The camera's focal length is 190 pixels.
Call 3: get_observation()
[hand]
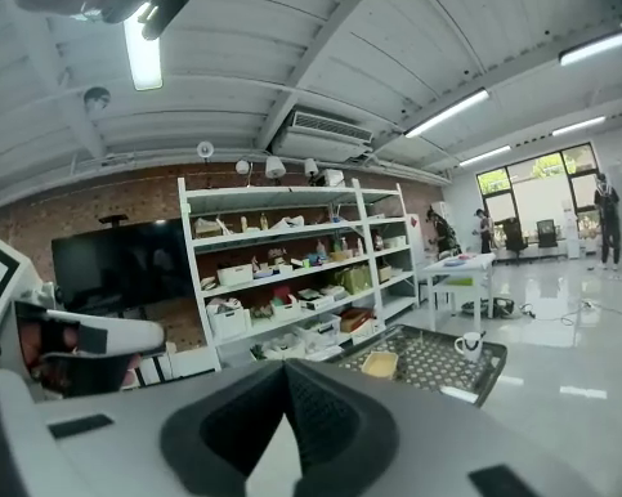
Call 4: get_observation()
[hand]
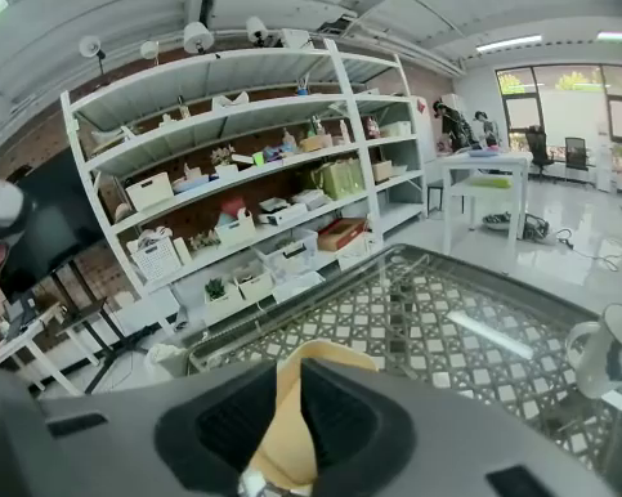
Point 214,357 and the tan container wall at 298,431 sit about twenty-three centimetres from each other.
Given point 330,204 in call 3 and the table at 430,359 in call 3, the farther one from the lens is point 330,204 in call 3.
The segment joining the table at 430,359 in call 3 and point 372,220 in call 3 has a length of two hundred six centimetres.
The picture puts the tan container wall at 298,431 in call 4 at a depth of seventeen centimetres.
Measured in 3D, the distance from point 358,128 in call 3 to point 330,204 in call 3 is one hundred twelve centimetres.
